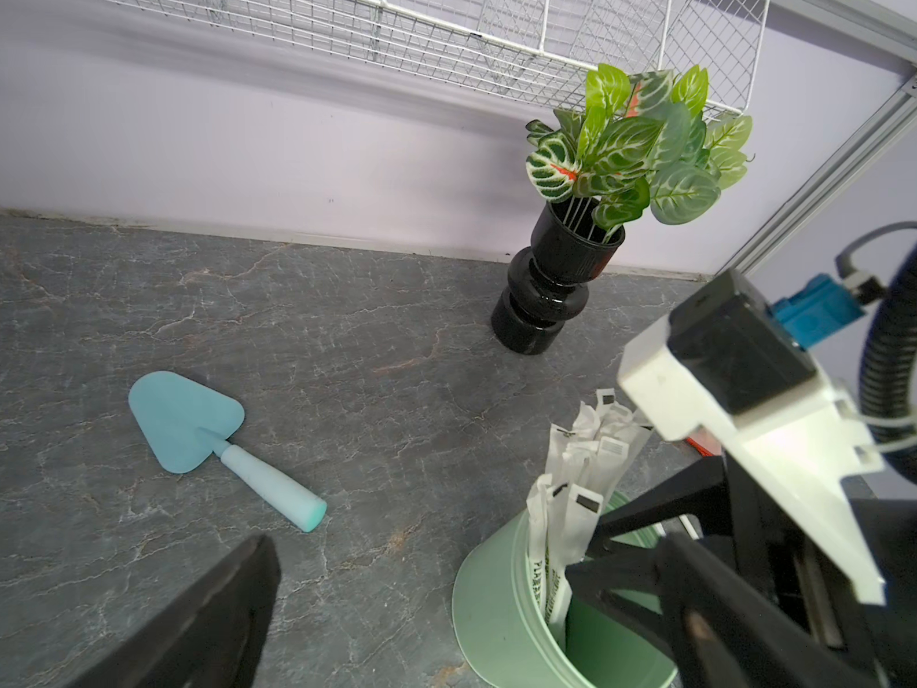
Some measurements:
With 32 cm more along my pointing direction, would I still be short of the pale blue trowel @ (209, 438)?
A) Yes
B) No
B) No

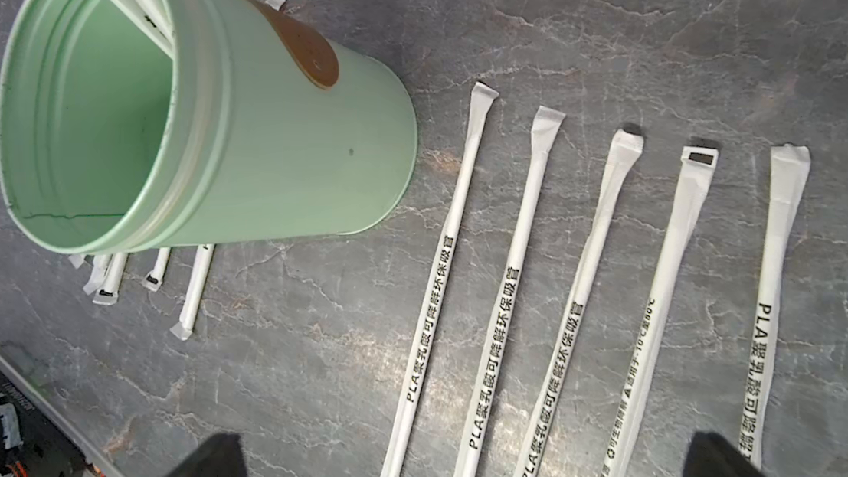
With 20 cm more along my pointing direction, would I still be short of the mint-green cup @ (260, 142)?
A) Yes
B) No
B) No

